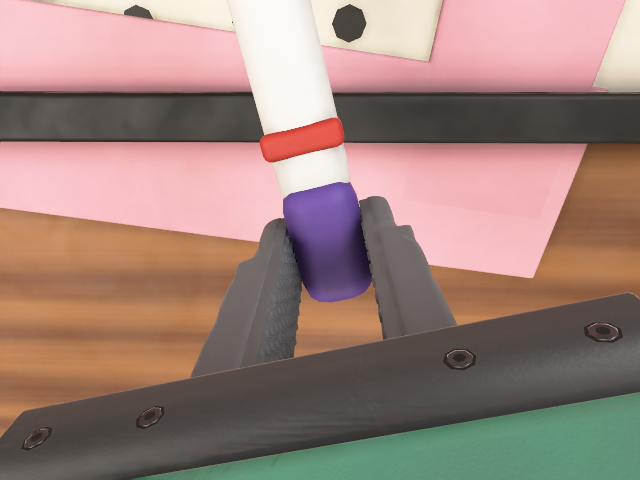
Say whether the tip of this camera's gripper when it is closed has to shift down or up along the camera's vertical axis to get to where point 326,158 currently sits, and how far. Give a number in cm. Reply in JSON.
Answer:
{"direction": "up", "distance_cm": 2.7}

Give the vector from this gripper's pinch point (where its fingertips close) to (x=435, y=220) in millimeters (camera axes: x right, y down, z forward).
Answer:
(67, -9, 85)

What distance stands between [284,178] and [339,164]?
0.021 m

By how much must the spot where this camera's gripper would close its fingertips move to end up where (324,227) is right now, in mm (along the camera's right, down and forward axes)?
(-3, -2, -26)

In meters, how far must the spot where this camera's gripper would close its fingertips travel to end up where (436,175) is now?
0.103

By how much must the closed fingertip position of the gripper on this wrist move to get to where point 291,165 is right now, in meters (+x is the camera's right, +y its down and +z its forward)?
(-0.015, -0.024, -0.028)

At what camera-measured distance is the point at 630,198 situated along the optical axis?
0.268m

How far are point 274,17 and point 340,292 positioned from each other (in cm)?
9.9

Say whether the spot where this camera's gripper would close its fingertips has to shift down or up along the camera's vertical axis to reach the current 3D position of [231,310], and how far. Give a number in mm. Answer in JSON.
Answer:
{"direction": "down", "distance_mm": 22}

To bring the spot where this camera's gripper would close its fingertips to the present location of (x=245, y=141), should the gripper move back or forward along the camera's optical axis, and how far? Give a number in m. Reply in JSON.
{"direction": "forward", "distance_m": 0.054}

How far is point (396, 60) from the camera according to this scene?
0.760 ft

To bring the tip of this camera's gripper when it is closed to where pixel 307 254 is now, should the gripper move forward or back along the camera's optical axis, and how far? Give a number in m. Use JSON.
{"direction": "back", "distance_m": 0.021}

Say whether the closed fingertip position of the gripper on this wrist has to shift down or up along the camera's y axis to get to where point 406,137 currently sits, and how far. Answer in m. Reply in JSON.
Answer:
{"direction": "up", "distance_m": 0.053}

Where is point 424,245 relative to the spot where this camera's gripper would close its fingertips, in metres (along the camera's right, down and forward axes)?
(0.062, 0.006, 0.093)

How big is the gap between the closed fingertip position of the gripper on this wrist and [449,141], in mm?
98

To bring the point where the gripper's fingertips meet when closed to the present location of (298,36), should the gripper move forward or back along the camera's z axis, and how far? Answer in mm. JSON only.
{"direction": "back", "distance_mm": 40}

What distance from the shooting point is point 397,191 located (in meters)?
0.263

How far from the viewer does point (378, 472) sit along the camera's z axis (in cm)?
5.2

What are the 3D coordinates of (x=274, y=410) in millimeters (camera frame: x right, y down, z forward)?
(-7, 26, 66)
